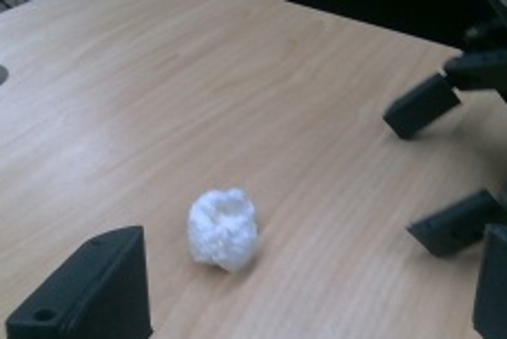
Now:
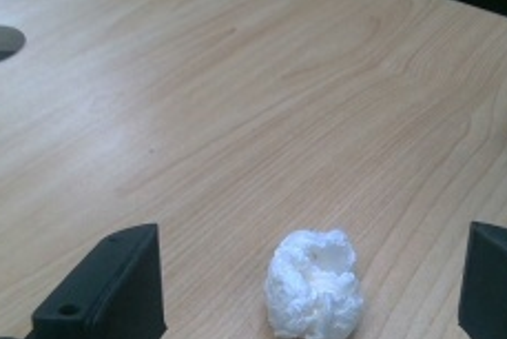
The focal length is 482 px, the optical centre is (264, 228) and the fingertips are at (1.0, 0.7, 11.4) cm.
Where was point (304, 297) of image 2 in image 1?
[210, 231]
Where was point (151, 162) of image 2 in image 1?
[111, 158]
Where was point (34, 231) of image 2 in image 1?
[24, 211]
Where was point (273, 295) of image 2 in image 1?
[191, 233]
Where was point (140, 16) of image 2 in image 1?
[101, 49]
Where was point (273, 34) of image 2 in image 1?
[209, 56]
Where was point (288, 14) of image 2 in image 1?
[222, 40]
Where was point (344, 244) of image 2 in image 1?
[242, 198]
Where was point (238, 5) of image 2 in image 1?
[181, 35]
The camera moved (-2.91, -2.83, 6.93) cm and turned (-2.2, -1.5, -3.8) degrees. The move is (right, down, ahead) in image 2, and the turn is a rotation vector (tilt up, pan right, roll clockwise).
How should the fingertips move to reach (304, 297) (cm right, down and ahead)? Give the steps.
Same point in image 1: (210, 231)
Lens distortion: small
With the camera's turn undone = (210, 231) rotated by (2.2, 1.5, 3.8) degrees = (223, 209)
Parallax in y = 209 − 297 = -88 px
Pixels from centre = 209 − 228 = -19 px
Depth = (focal length × move down − pixels from centre × move ahead) ÷ parallax = (482 × (-2.83) − (-19) × 6.93) ÷ (-88) = (-1364.06 − (-131.67)) ÷ (-88) = -1232.39 ÷ (-88) = 14.0 cm
Right of the camera = (x − centre x) × depth ÷ focal length = (304 − 264) × 14.0 ÷ 482 = 1.2 cm
Down from the camera = (y − centre y) × depth ÷ focal length = (297 − 228) × 14.0 ÷ 482 = 2.0 cm
Offset = (right, down, depth) − fingertips = (1.2, 2.0, 14.0) − (1.0, 0.7, 11.4) = (0.2, 1.3, 2.6) cm
Between the fingers? no
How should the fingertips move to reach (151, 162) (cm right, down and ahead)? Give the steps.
Same point in image 1: (111, 158)
Lens distortion: small
With the camera's turn undone = (111, 158) rotated by (2.2, 1.5, 3.8) degrees = (129, 130)
Parallax in y = 130 − 162 = -32 px
Pixels from centre = 130 − 228 = -98 px
Depth = (focal length × move down − pixels from centre × move ahead) ÷ parallax = (482 × (-2.83) − (-98) × 6.93) ÷ (-32) = (-1364.06 − (-679.14)) ÷ (-32) = -684.92 ÷ (-32) = 21.4 cm
Right of the camera = (x − centre x) × depth ÷ focal length = (151 − 264) × 21.4 ÷ 482 = -5.0 cm
Down from the camera = (y − centre y) × depth ÷ focal length = (162 − 228) × 21.4 ÷ 482 = -2.9 cm
Offset = (right, down, depth) − fingertips = (-5.0, -2.9, 21.4) − (1.0, 0.7, 11.4) = (-6.0, -3.6, 10.0) cm
Between the fingers? no
